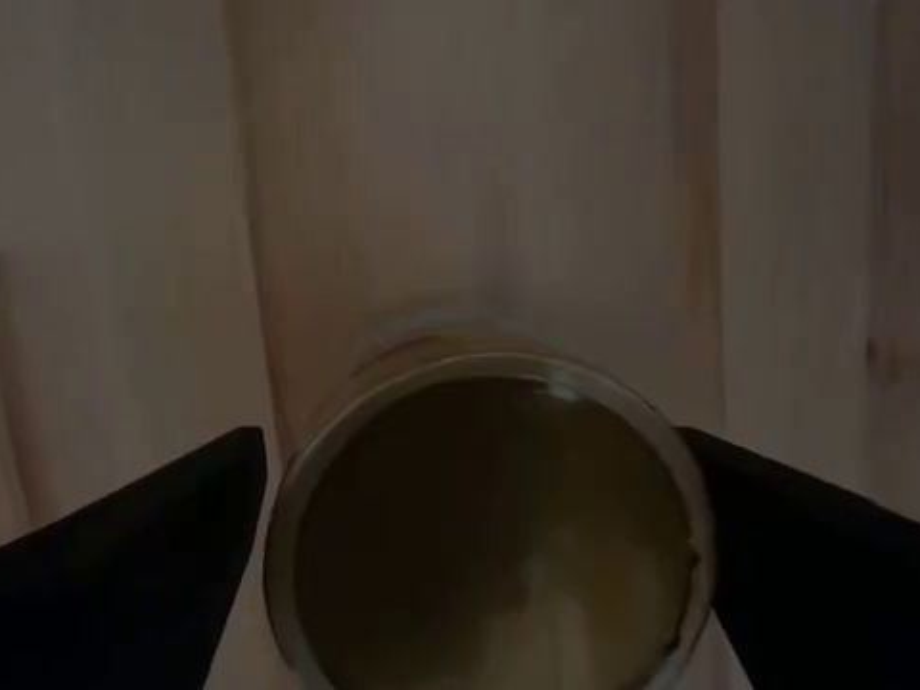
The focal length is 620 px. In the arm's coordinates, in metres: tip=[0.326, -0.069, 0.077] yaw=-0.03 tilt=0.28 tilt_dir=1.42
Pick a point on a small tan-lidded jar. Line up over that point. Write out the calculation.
Small tan-lidded jar: pixel (489, 518)
Where the gripper would land: (471, 459)
Error right in the image ≈ 0.000 m
Error up in the image ≈ -0.003 m
Image right, in the arm's axes = (cos(yaw), sin(yaw)) = (cos(-0.03), sin(-0.03)) = (1.000, -0.030)
Image up, in the arm's axes = (-sin(yaw), cos(yaw)) = (0.030, 1.000)
Move = error right · image right + error up · image up = 0.000 · (1.000, -0.030) + (-0.003) · (0.030, 1.000) = (0.000, -0.003) m
New position = tip + move = (0.326, -0.069) + (0.000, -0.003) = (0.326, -0.072) m
Distance to move = √(0.000² + (-0.003)²) = 0.003 m
Lined up before the move (within 0.02 m)? 0.003 < 0.02, so yes
